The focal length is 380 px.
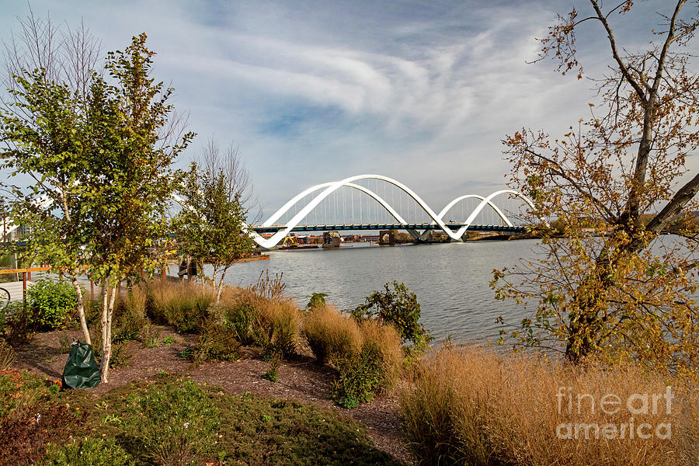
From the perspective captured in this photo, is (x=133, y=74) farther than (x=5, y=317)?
No

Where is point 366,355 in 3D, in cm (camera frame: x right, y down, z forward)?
(25, 187, 580)

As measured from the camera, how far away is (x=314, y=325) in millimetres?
7078

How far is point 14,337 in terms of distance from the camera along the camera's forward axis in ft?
24.2

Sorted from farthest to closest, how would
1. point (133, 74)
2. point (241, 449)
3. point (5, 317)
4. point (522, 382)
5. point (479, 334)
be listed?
1. point (479, 334)
2. point (5, 317)
3. point (133, 74)
4. point (241, 449)
5. point (522, 382)

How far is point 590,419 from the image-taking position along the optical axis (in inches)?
98.1

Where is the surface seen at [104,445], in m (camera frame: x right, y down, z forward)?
(-2.12, 1.84, 3.29)

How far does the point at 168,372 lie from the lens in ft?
19.7

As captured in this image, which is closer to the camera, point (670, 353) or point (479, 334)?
point (670, 353)

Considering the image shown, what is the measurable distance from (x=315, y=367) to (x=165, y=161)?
4263mm

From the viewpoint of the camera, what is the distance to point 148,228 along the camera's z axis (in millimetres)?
5637

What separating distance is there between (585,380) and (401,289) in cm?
435

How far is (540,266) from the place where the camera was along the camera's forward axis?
15.1ft

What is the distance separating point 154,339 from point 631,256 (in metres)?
8.10

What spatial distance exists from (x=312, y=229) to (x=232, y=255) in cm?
5224

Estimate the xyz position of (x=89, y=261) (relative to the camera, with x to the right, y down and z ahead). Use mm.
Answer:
(-3635, 397, 5316)

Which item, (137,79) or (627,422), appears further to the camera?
(137,79)

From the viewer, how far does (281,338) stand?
7223mm

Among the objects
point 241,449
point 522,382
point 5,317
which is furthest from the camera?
point 5,317

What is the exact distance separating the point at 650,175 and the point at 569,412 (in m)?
3.59

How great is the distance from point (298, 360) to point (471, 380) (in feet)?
14.2

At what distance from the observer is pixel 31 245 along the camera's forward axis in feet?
15.9

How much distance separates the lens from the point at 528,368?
12.1 feet
